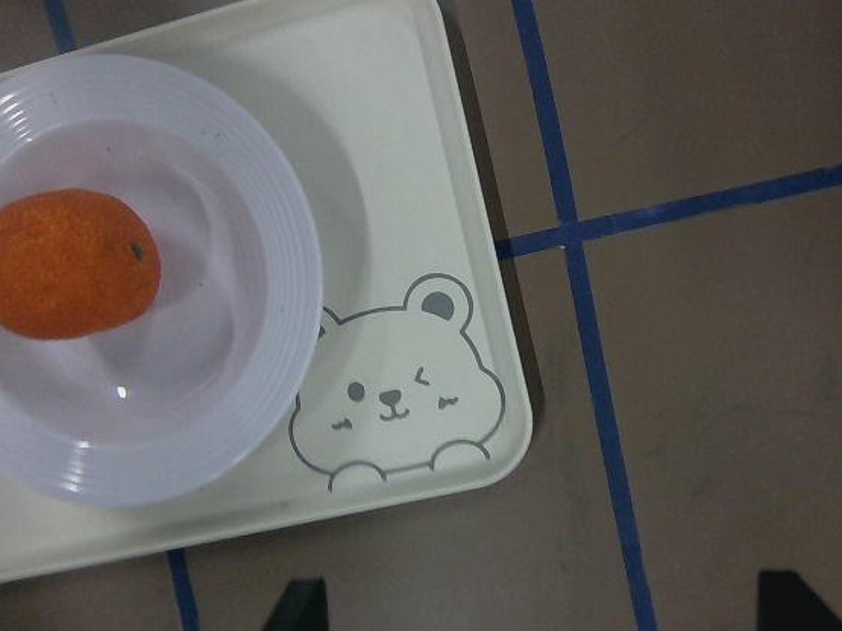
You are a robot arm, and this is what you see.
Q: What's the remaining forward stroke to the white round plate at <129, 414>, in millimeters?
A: About 221 mm.
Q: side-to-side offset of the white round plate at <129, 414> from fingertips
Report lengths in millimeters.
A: Looks like 205 mm left.
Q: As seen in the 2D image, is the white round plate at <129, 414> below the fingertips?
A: No.
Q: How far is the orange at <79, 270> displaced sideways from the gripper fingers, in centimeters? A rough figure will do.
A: From here, 19 cm left.
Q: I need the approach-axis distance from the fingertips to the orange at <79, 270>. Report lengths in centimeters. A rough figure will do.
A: Looks like 16 cm.
